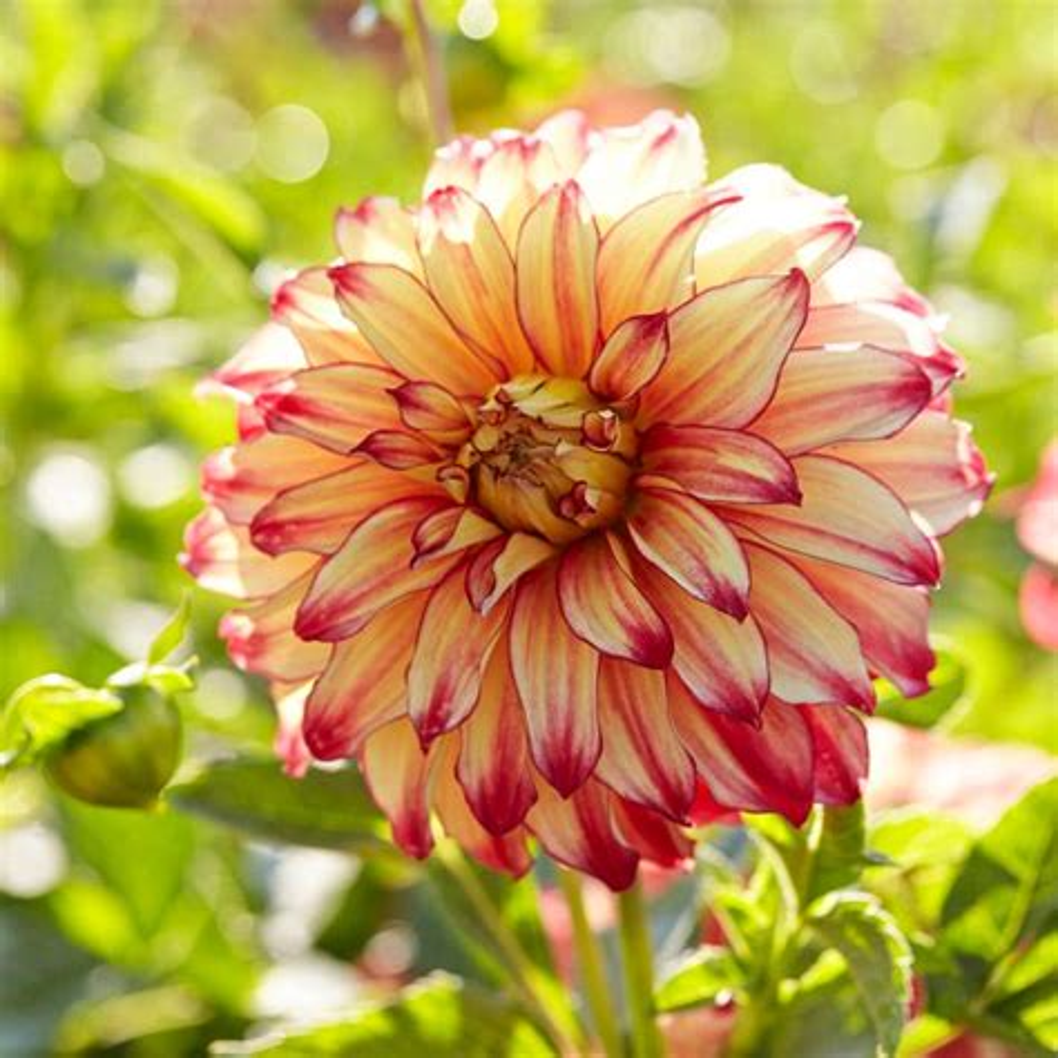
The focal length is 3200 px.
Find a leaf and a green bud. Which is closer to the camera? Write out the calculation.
Leaf: at (286, 804), depth ≈ 52.8 cm
Green bud: at (121, 753), depth ≈ 47.6 cm
Comparison: 47.6 < 52.8
Answer: green bud
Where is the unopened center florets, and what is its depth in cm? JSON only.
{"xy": [550, 458], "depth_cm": 47.0}
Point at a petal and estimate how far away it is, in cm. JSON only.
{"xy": [554, 684], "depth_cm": 45.0}
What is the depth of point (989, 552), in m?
0.686
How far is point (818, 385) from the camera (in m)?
0.449
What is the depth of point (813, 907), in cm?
48.4
